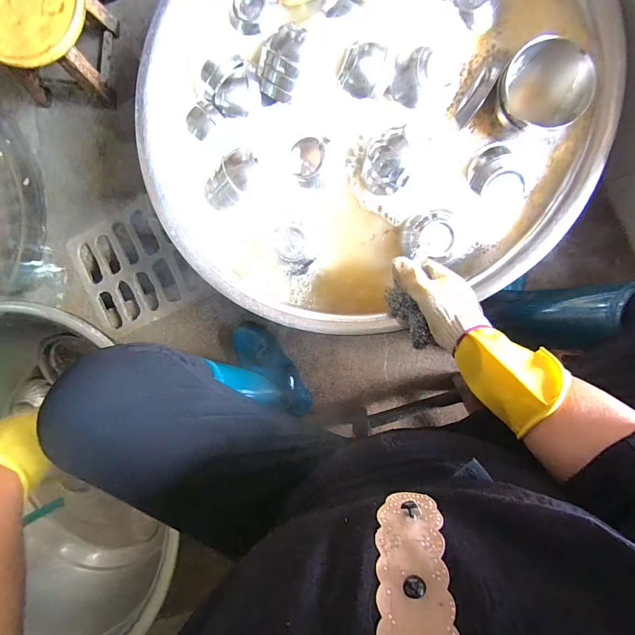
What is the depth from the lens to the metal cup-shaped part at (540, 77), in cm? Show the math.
Edge pixels: (498, 81), (597, 81)
Actual size parallel to the image plane ≈ 14.4 cm
Apparent size = 597 - 498 = 99 px
Focal length ≈ 330 px
Distance = focal length * actual size / apparent size = 330 * 14.4 / 99 = 48.0 cm
